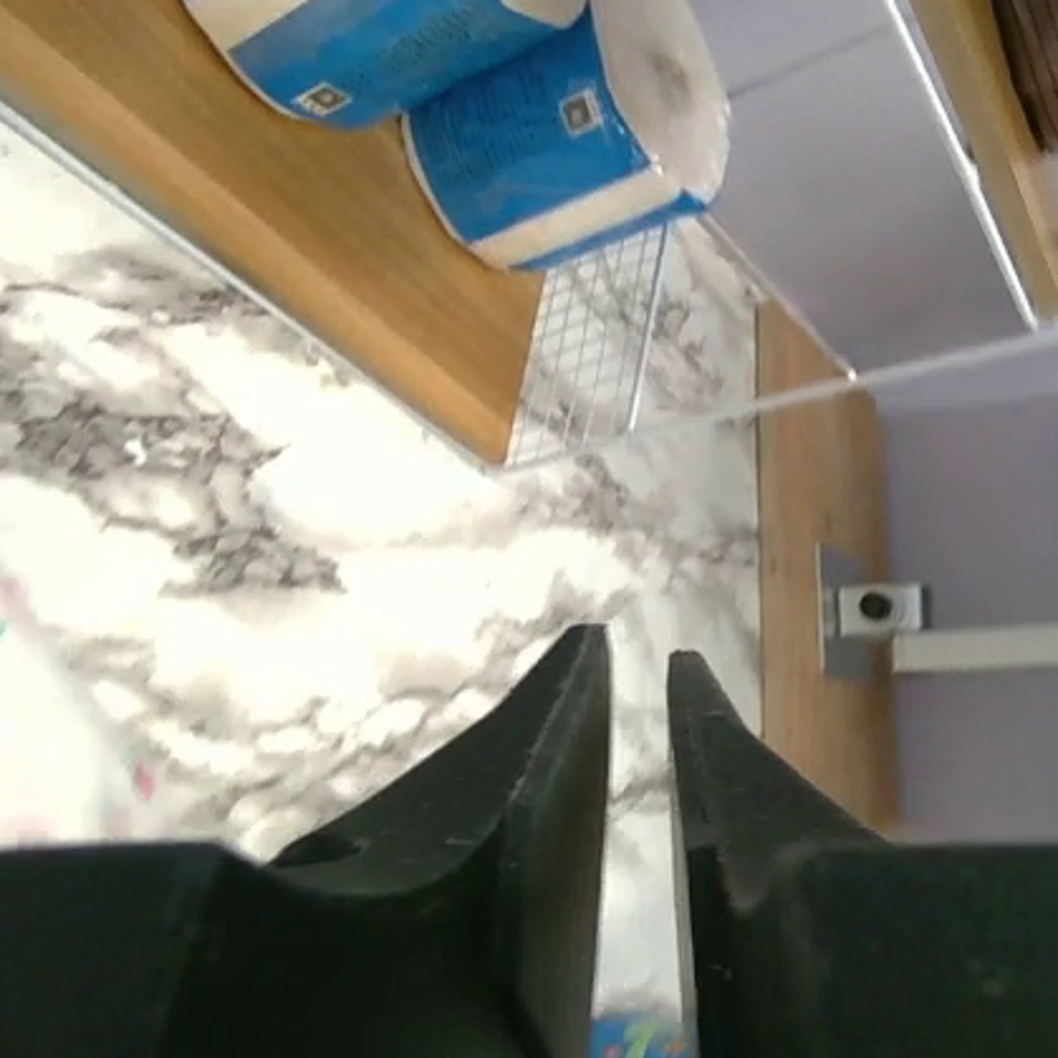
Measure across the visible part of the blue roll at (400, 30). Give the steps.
True size ≈ 12.2 cm
Edges: (203, 30), (564, 30)
Size in pixels = 564 - 203 = 361 px
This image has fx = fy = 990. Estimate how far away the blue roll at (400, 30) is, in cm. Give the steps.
Depth = focal length · true size / size in pixels = 990 · 12.2 / 361 = 33.5 cm
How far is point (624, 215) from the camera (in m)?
0.414
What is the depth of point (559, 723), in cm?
10.9
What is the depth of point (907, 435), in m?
0.913
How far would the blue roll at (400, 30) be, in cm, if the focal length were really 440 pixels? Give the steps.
Depth = focal length · true size / size in pixels = 440 · 12.2 / 361 = 14.9 cm
